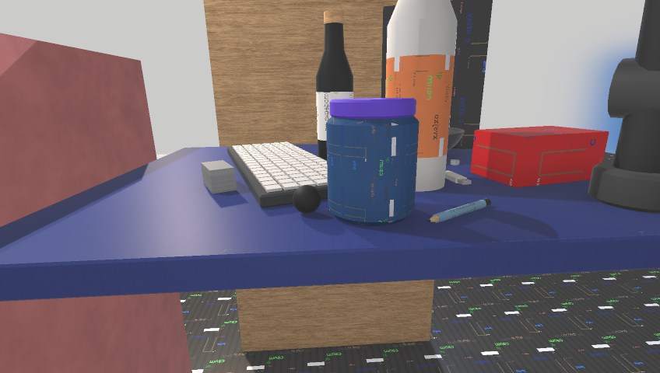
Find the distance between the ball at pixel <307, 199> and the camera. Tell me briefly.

Around 30.6cm.

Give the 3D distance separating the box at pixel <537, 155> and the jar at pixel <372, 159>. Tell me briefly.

Best guess: 24.3cm.

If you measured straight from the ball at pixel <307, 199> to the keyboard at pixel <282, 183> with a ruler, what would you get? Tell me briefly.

About 6.9cm apart.

